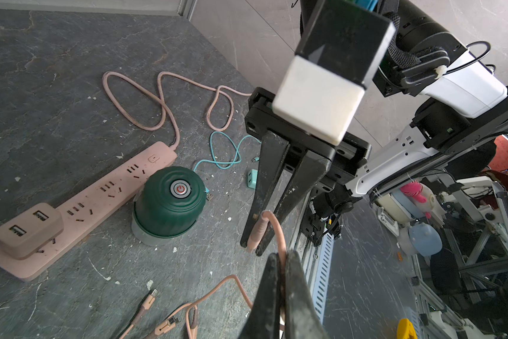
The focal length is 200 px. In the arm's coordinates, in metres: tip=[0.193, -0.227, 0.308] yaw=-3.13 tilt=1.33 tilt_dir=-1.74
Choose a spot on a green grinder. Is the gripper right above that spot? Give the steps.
Green grinder: pixel (169, 200)
Going straight down, the gripper lands at: (153, 333)
Gap right in the image ≈ -0.051 m, after correcting for the viewing angle (in raw pixels, the point is right of the landing spot)
Gap up in the image ≈ 0.111 m
Image right, in the arm's axes = (cos(yaw), sin(yaw)) = (cos(-3.13), sin(-3.13)) = (-1.000, -0.012)
Image up, in the arm's axes = (-sin(yaw), cos(yaw)) = (0.012, -1.000)
Move = gap right * image right + gap up * image up = -0.051 * (-1.000, -0.012) + 0.111 * (0.012, -1.000) = (0.052, -0.110) m
Target = tip + move = (0.193, -0.227) + (0.052, -0.110) = (0.245, -0.337) m
Distance to move = sqrt(0.052^2 + (-0.110)^2) = 0.122 m
Lined up (within 0.02 m)? 0.122 >= 0.02, so no
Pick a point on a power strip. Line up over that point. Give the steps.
Power strip: pixel (86, 209)
Going straight down, the gripper lands at: (153, 333)
Gap right in the image ≈ -0.138 m
Gap up in the image ≈ 0.109 m
Image right, in the arm's axes = (cos(yaw), sin(yaw)) = (cos(-3.13), sin(-3.13)) = (-1.000, -0.012)
Image up, in the arm's axes = (-sin(yaw), cos(yaw)) = (0.012, -1.000)
Move = gap right * image right + gap up * image up = -0.138 * (-1.000, -0.012) + 0.109 * (0.012, -1.000) = (0.139, -0.107) m
Target = tip + move = (0.193, -0.227) + (0.139, -0.107) = (0.332, -0.334) m
Distance to move = sqrt(0.139^2 + (-0.107)^2) = 0.175 m
Lined up before the move (within 0.02 m)? 0.175 >= 0.02, so no
